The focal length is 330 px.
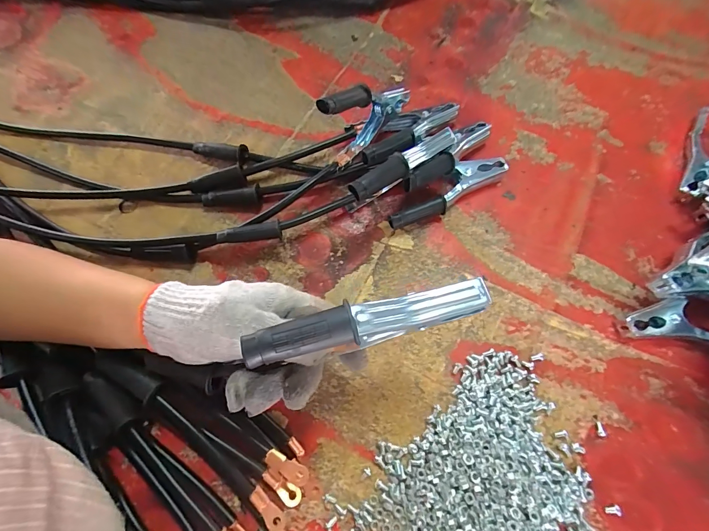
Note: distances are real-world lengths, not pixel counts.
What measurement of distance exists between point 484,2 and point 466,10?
0.041 metres

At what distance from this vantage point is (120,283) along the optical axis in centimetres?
23.9

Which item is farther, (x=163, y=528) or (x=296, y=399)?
(x=163, y=528)

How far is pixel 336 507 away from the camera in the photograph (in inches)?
10.71

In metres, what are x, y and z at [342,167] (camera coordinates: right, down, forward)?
(-0.013, -0.107, 0.365)

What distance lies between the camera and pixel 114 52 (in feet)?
1.584

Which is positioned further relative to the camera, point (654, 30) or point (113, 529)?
point (654, 30)

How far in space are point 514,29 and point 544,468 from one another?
1.829 ft

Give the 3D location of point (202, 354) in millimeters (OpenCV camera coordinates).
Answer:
(-102, 60, 223)

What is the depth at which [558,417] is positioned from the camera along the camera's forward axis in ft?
0.979

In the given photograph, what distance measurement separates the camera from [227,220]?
369 millimetres

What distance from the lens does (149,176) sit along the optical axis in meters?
0.388

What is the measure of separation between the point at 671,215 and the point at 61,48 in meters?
0.830

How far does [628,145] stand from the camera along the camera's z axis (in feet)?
1.346

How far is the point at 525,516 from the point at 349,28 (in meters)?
0.605

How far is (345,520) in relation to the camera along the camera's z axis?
0.271 metres

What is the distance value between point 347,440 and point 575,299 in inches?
10.34

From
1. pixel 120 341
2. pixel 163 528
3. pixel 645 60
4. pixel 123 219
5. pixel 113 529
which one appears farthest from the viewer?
pixel 645 60

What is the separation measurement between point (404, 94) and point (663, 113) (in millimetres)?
337

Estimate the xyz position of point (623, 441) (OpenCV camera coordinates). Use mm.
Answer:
(236, 155, 292)

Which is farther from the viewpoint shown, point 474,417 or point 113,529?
point 474,417

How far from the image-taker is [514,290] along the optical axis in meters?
0.342

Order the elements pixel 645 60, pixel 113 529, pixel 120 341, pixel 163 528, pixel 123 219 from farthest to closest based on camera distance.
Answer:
pixel 645 60 > pixel 123 219 > pixel 163 528 > pixel 120 341 > pixel 113 529
